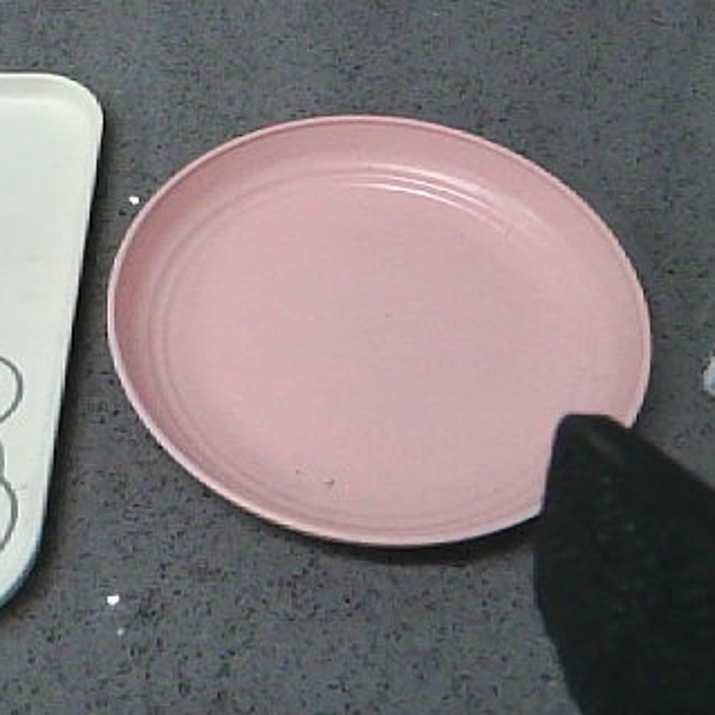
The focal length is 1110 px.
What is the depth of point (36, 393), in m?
0.420
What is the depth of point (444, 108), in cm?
53.0
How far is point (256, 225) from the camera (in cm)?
46.9
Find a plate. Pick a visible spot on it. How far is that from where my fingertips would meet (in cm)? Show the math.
Where the fingertips would meet: at (205, 494), depth ≈ 12.0 cm
Plate: at (364, 310), depth ≈ 44.1 cm
Forward = object depth - fingertip depth = 44.1 - 12.0 = 32.1 cm
Right of the fingertips ≈ 6.3 cm
Down from the fingertips ≈ 0.7 cm
Straight-line distance = √(forward² + right² + down²) = √(32.1² + 6.3² + 0.7²) = 32.7 cm
